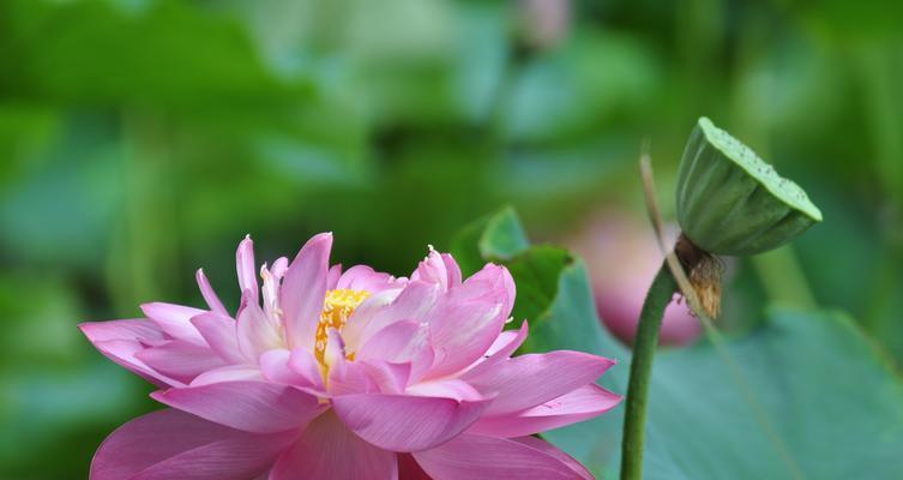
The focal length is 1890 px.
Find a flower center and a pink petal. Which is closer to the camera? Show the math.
Flower center: at (336, 315), depth: about 100.5 cm
Pink petal: at (246, 405), depth: about 87.3 cm
Compare the depths: 87.3 < 100.5
Closer to the camera: pink petal
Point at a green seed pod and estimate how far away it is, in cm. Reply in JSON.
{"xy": [736, 197], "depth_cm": 88.8}
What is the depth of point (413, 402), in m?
0.858
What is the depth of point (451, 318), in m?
0.918
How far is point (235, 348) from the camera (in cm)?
91.3
